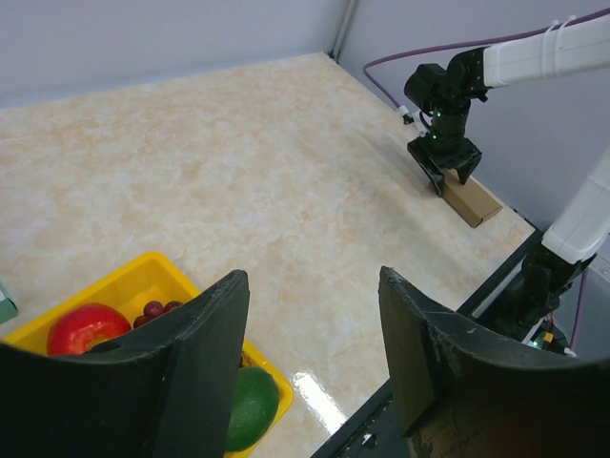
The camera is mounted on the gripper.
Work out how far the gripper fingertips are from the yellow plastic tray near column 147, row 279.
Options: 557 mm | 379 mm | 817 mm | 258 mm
379 mm
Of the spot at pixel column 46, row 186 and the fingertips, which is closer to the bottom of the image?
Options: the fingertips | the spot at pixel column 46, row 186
the fingertips
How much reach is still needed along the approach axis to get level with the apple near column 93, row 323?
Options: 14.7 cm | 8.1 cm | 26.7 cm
8.1 cm
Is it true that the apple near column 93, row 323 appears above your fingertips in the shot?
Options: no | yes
no
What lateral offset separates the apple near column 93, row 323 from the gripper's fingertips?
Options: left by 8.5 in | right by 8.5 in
left by 8.5 in
